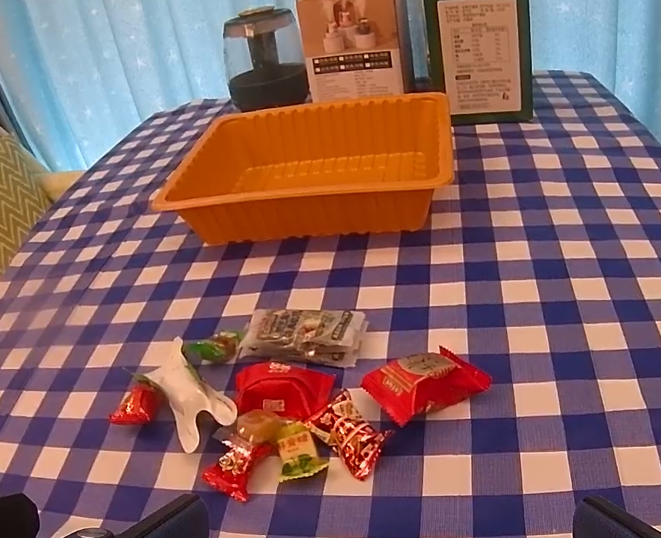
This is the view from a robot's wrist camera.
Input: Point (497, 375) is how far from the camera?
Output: ~34.8 centimeters
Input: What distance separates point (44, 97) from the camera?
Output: ~144.9 centimeters
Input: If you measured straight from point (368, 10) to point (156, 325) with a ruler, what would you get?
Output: ~50.2 centimeters
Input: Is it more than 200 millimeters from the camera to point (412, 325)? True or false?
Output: true
